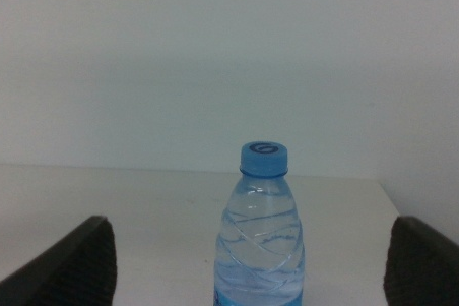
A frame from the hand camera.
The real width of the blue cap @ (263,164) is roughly 3 centimetres.
